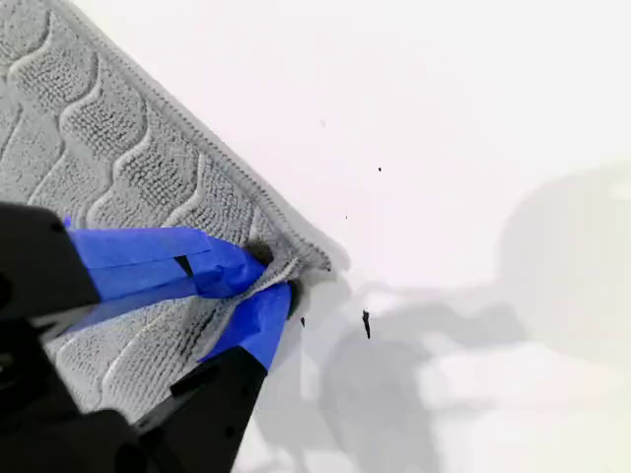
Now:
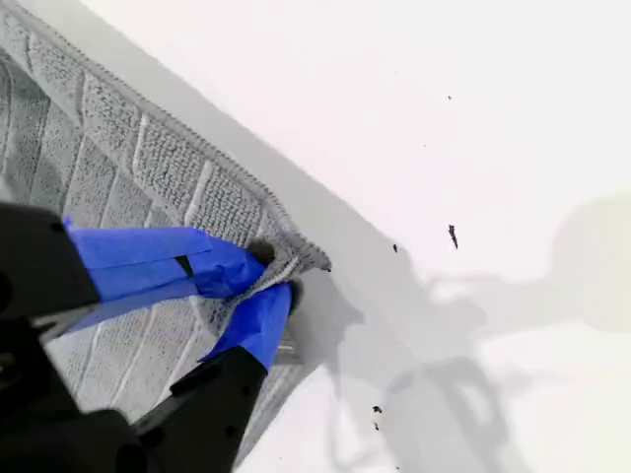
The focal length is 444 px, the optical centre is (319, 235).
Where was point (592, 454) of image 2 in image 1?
out of view
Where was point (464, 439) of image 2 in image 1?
out of view
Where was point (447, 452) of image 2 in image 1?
out of view
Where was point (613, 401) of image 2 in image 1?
out of view
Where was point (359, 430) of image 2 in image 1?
out of view
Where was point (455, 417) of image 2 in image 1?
out of view
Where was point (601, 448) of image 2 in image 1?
out of view
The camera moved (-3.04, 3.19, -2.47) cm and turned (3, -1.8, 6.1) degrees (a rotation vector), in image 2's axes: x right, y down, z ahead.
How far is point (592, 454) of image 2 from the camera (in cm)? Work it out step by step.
Same point in image 1: out of view, so can't triangulate
Depth ≈ 16.2 cm
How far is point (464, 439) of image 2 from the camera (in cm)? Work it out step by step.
Same point in image 1: out of view, so can't triangulate
Depth ≈ 17.8 cm
